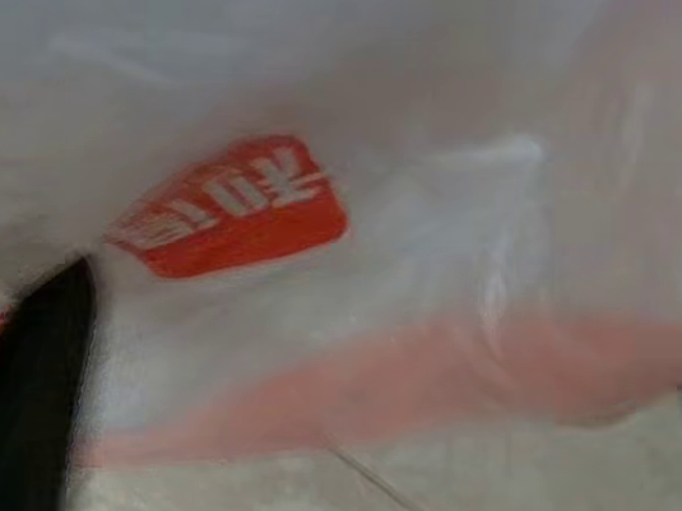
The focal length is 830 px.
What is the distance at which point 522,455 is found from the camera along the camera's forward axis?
35.1 centimetres

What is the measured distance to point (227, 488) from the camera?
1.221 ft

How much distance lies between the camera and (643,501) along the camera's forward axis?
0.35 meters

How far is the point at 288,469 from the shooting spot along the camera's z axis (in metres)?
0.37

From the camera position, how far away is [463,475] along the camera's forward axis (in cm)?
35.6

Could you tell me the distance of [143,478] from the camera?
0.38 meters
